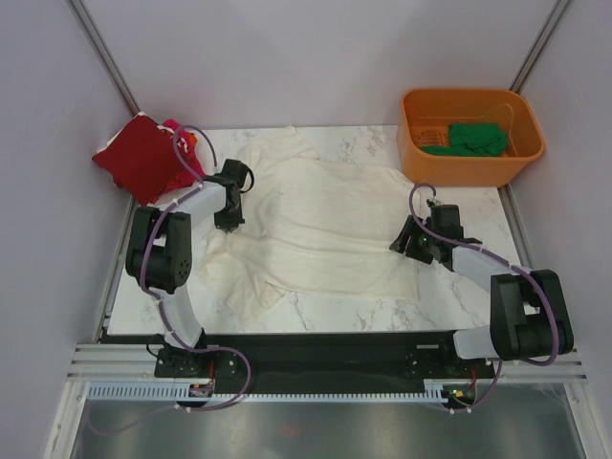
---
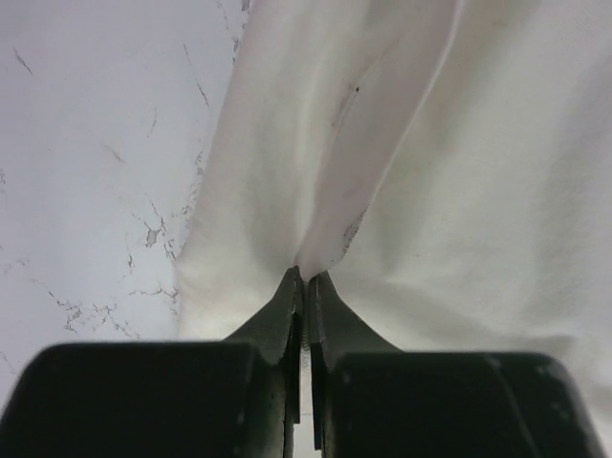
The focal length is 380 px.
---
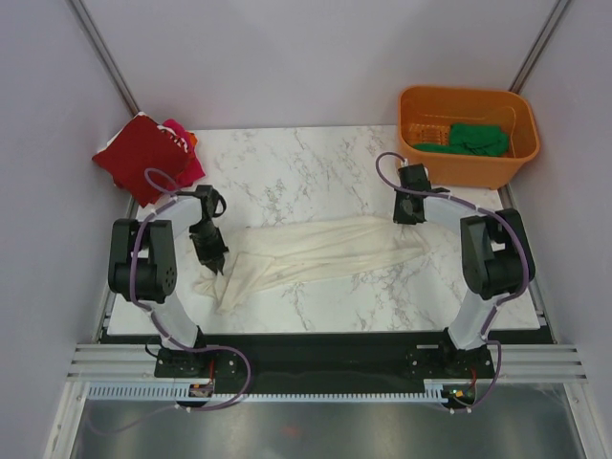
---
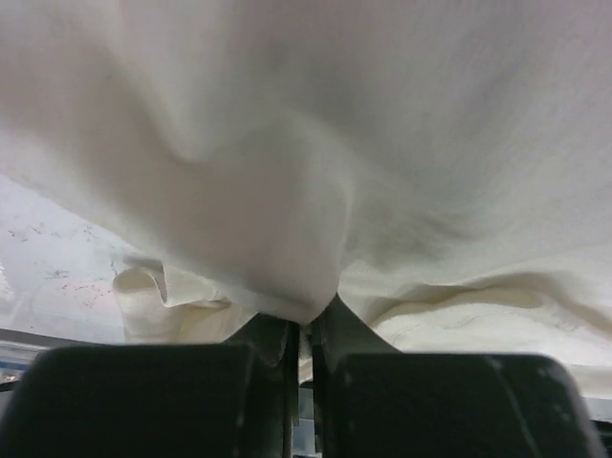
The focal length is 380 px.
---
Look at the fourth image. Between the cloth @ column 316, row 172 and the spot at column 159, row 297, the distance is 9.5 centimetres.
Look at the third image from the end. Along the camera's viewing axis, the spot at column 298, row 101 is 13.0 centimetres out.
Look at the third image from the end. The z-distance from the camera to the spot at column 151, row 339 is 20.9 centimetres.
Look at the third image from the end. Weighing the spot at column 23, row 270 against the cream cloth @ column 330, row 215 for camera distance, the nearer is the cream cloth @ column 330, row 215.
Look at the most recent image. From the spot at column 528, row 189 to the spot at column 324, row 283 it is 6.5 centimetres.
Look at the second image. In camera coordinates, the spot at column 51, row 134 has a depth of 15.7 centimetres.
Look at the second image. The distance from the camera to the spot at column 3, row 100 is 15.3 centimetres.
